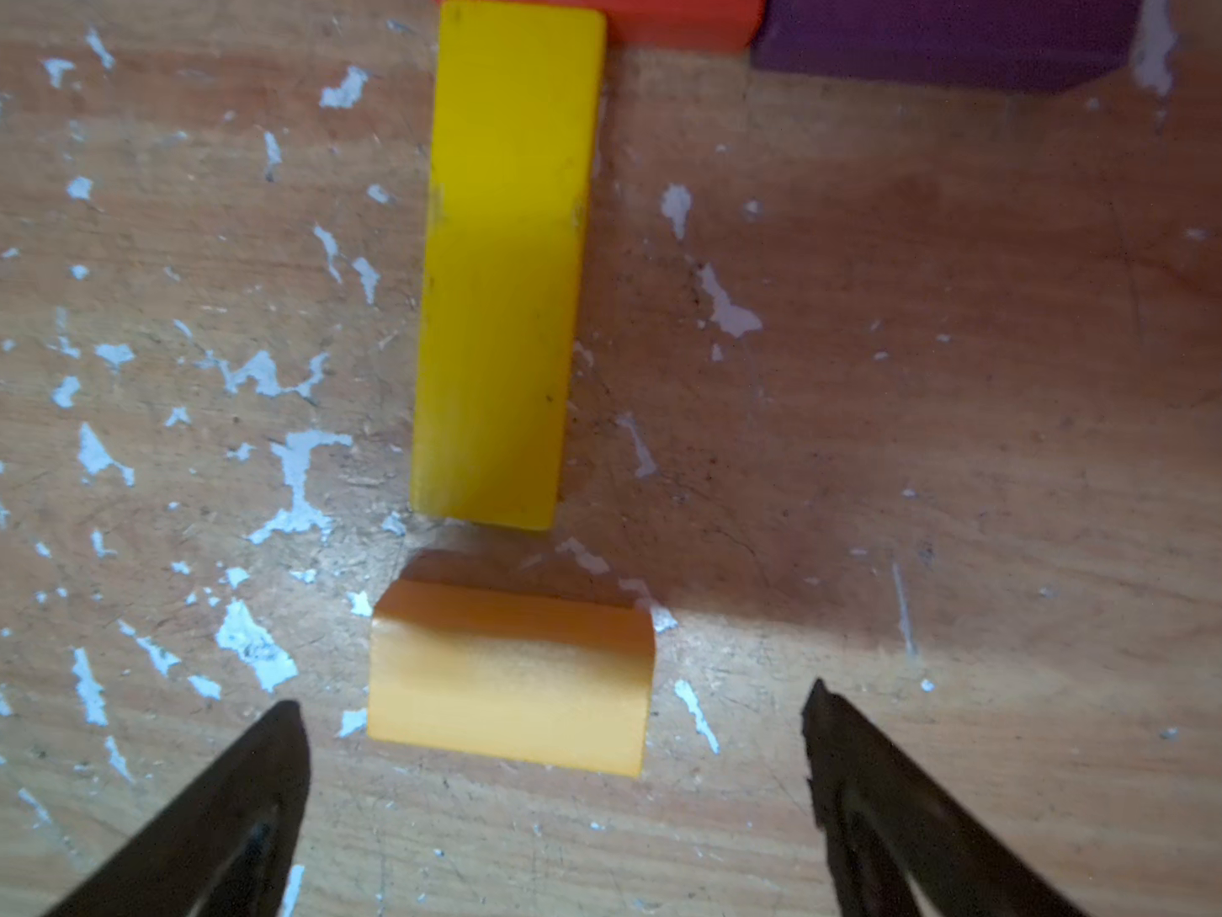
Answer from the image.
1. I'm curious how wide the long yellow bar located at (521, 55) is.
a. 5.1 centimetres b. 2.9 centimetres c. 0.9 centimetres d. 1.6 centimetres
b
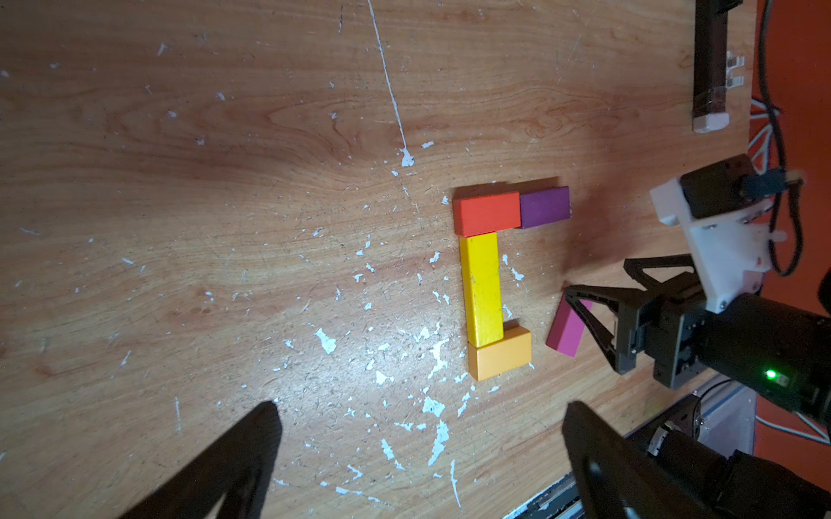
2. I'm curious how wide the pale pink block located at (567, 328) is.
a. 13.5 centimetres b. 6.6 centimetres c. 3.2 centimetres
c
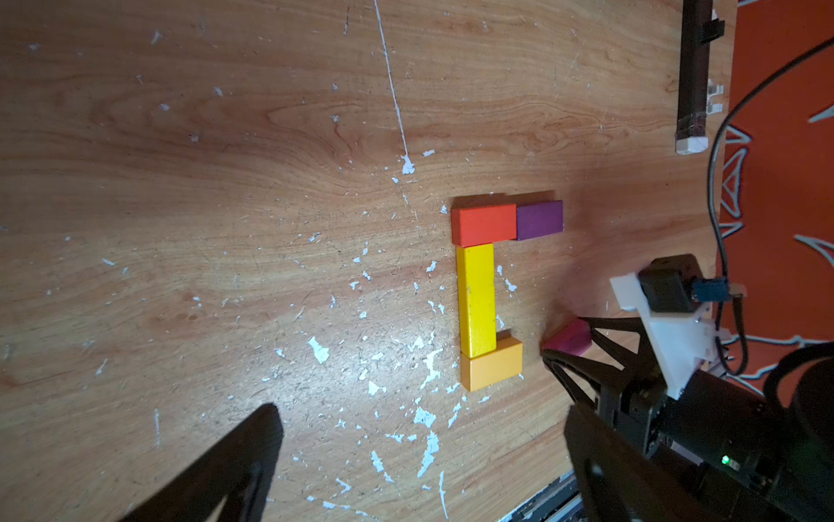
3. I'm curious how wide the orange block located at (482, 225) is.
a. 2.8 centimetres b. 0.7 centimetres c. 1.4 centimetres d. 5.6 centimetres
a
